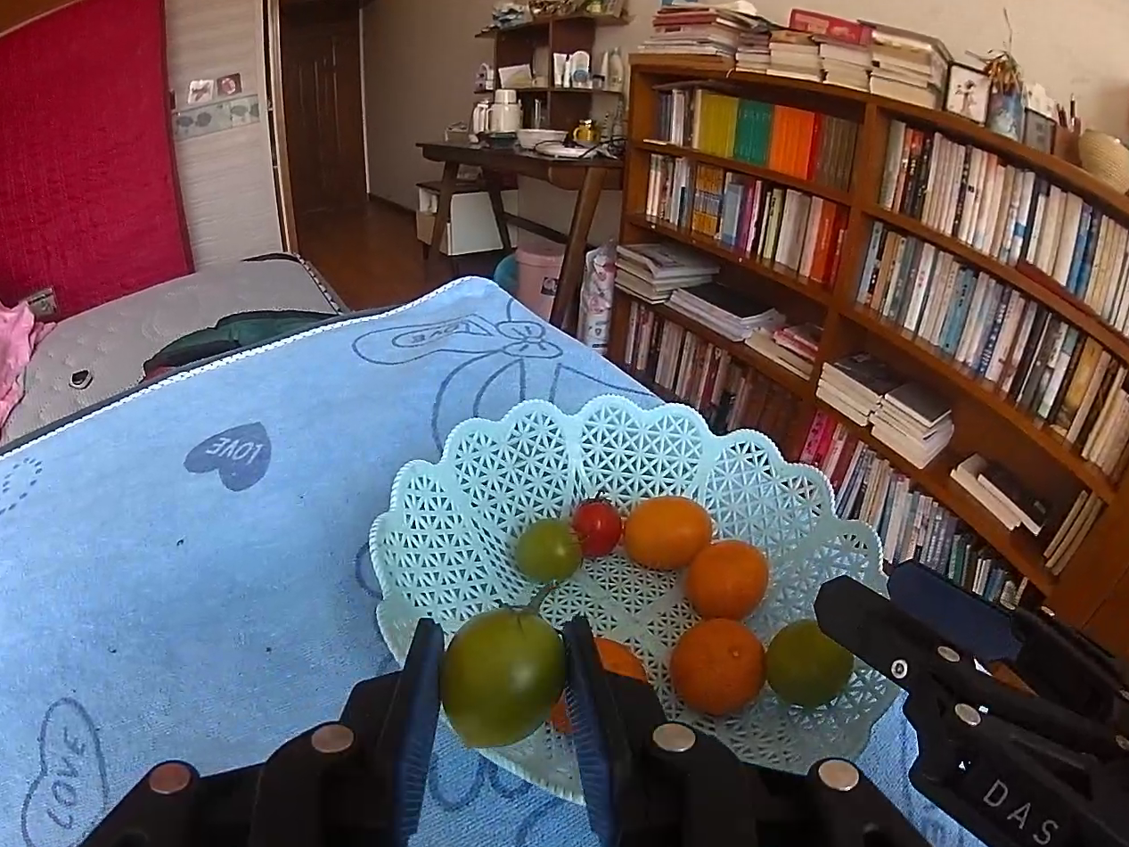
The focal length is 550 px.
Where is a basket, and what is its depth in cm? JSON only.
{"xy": [441, 551], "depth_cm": 23.3}
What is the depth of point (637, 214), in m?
1.553
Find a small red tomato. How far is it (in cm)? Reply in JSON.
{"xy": [594, 522], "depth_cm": 25.5}
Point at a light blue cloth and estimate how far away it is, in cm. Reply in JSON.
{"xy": [89, 612], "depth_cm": 23.2}
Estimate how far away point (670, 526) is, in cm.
24.5
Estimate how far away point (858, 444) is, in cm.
115.7
